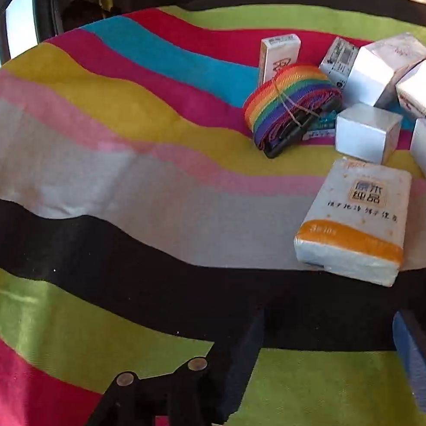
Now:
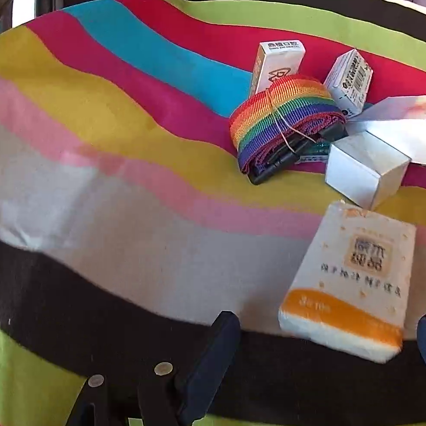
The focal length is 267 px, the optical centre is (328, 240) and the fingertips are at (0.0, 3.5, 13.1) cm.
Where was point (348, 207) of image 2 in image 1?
[349, 161]
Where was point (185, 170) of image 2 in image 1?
[208, 151]
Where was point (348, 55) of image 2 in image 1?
[340, 42]
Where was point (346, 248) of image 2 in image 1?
[348, 189]
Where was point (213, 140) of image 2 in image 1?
[230, 125]
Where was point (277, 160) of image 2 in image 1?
[287, 134]
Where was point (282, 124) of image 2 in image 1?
[288, 103]
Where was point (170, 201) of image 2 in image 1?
[197, 174]
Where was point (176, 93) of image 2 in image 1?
[193, 90]
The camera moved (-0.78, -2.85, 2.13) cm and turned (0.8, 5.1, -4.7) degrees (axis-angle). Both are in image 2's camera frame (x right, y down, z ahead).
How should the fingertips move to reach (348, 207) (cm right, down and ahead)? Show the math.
Match in image 1: (349, 161)
Lens distortion: small
Corrected for the turn = (349, 161) rotated by (-0.8, -5.1, 4.7) degrees = (331, 166)
Disparity in y = 166 - 207 = -41 px
Pixels from centre = 166 - 240 = -74 px
Depth = (focal length * move down - pixels from centre * move ahead) / disparity = (267 * (-2.85) - (-74) * 2.13) / (-41) = (-760.95 - (-157.62)) / (-41) = -603.33 / (-41) = 14.7 cm
Right of the camera = (x - centre x) * depth / focal length = (348 - 328) * 14.7 / 267 = 1.1 cm
Down from the camera = (y - centre y) * depth / focal length = (207 - 240) * 14.7 / 267 = -1.8 cm
From the fingertips = (right, down, depth) - fingertips = (1.1, -1.8, 14.7) - (0.0, 3.5, 13.1) = (1.1, -5.3, 1.6) cm
If I closed now, would that point be between the fingertips? no
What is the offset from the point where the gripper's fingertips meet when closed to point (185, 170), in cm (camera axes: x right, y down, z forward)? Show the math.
Match in image 1: (208, 151)
Lens distortion: too large to triangulate
Depth by eye ~ 15.3 cm
Right of the camera ~ -9.4 cm
Down from the camera ~ -4.6 cm
From the fingertips = (right, down, depth) - fingertips = (-9.4, -4.6, 15.3) - (0.0, 3.5, 13.1) = (-9.4, -8.1, 2.2) cm
If I closed now, would that point be between the fingertips? no
